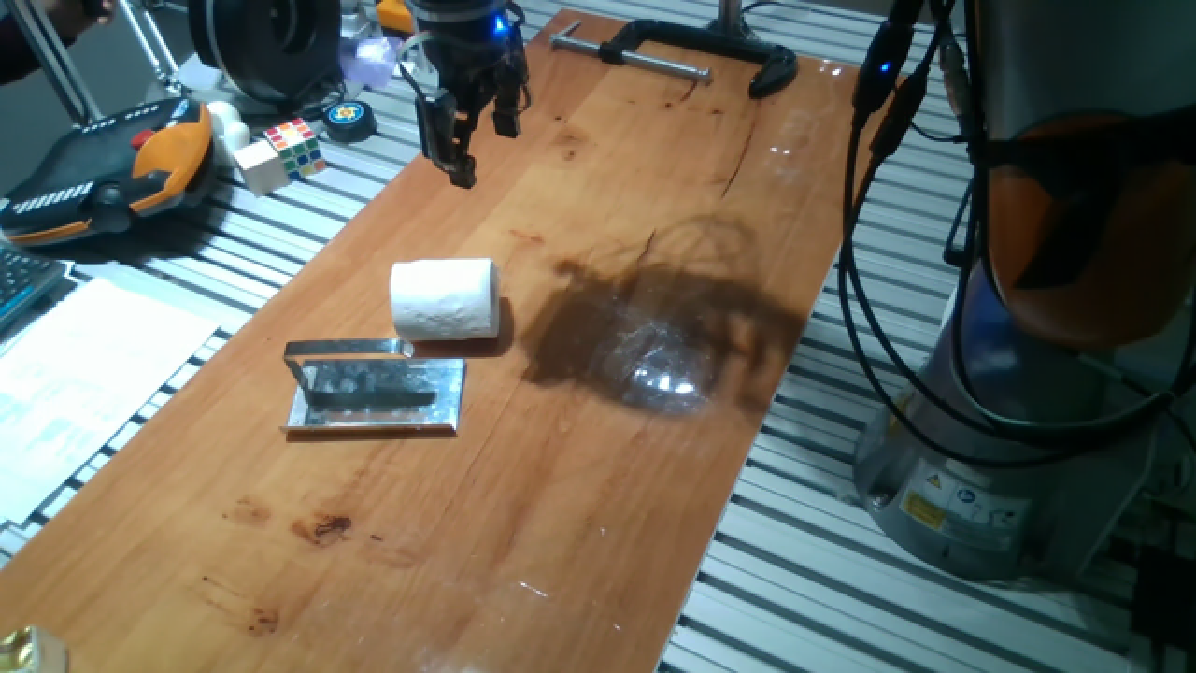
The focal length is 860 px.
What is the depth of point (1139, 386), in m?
0.519
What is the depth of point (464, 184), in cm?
80.0
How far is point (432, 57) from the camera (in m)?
0.725
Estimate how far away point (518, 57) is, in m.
0.807
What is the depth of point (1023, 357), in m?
0.537
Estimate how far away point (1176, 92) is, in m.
0.436
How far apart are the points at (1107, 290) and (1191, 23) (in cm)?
14.0
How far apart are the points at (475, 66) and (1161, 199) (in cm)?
50.6
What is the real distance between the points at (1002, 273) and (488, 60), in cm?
44.0
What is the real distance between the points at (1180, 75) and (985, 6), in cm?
10.3
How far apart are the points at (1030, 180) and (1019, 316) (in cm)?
8.4
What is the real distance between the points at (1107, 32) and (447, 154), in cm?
50.0
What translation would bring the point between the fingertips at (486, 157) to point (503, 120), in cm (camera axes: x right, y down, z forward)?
1.5, -4.0, 1.5
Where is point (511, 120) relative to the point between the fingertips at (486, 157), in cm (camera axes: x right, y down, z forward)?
2.3, -3.9, 1.1
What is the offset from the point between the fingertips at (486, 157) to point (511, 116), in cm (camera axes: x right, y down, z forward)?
2.3, -4.2, 0.7
